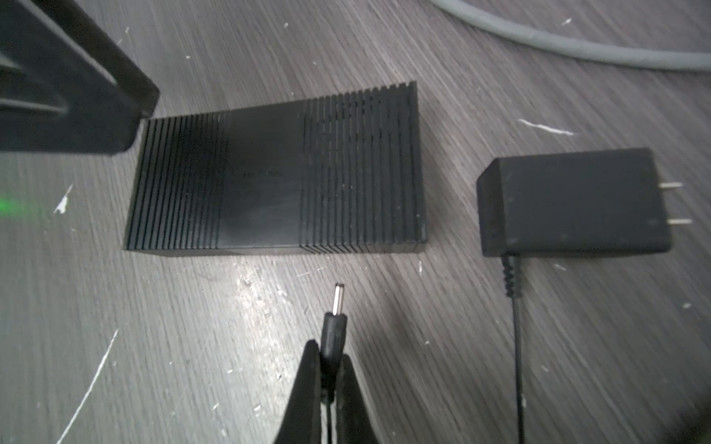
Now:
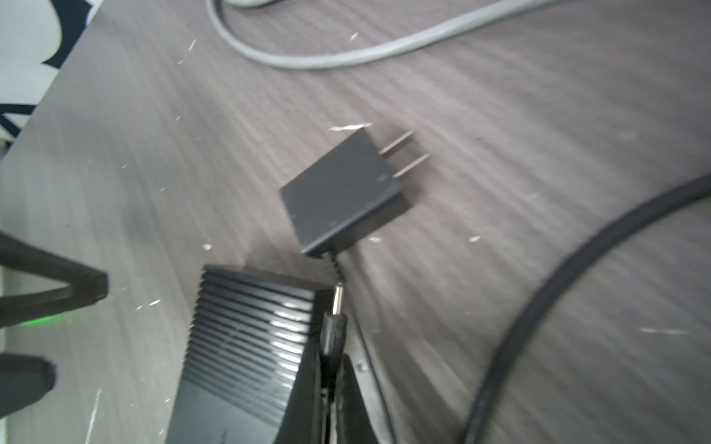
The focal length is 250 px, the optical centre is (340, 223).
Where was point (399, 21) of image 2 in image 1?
[634, 26]
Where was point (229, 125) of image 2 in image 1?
[369, 63]
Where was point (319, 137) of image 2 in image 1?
[501, 125]
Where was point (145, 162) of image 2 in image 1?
[225, 62]
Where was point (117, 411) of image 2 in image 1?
[146, 365]
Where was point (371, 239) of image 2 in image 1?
[555, 264]
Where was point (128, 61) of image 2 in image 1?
out of view
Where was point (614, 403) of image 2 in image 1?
out of view
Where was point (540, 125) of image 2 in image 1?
out of view
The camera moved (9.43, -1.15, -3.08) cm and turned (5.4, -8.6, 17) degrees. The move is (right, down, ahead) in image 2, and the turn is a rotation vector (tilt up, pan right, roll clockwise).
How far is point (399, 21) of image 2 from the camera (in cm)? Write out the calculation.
Match in image 1: (634, 26)
Lens distortion: small, but non-square pixels can throw off triangulation
Depth by eye ~ 14.0 cm
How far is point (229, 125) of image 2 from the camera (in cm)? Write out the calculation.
Match in image 1: (369, 63)
Lens distortion: small, but non-square pixels can throw off triangulation
Depth by eye ~ 18.0 cm
